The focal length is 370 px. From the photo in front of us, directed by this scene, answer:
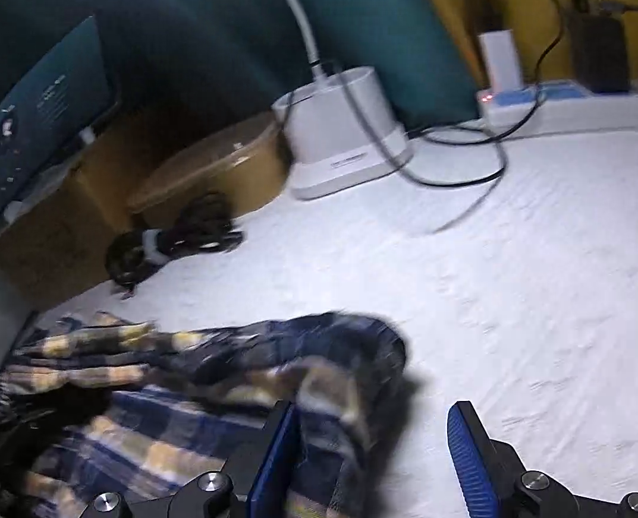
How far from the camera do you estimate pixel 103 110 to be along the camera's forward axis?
1.014ft

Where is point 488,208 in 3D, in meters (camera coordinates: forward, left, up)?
(0.197, -0.097, 0.032)

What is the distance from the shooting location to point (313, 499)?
0.267 ft

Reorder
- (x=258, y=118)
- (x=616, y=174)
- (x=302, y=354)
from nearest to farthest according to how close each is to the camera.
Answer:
(x=302, y=354), (x=616, y=174), (x=258, y=118)

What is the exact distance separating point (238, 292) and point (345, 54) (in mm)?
215

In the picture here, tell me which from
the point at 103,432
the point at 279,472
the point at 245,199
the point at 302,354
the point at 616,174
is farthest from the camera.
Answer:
the point at 245,199

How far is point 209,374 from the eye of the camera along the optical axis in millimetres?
127

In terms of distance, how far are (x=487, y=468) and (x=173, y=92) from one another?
17.73 inches

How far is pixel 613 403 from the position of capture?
89mm

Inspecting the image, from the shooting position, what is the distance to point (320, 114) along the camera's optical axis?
0.961ft

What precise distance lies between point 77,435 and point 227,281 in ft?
0.473

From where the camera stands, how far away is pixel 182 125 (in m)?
0.422

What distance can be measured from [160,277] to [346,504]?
0.277m

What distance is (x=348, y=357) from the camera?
0.369 ft

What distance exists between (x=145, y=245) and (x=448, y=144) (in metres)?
0.276

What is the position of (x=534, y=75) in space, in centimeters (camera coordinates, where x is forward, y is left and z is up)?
(25.3, -17.6, 17.1)

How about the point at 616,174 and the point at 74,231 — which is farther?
the point at 74,231

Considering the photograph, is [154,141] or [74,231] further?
[154,141]

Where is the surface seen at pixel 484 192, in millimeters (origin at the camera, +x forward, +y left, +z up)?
(209, -100, 44)

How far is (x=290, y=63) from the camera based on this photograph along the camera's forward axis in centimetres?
31.2

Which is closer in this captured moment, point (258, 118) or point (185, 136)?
point (258, 118)

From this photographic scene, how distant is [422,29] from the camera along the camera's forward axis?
23.7cm

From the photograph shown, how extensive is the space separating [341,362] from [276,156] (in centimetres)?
24.6
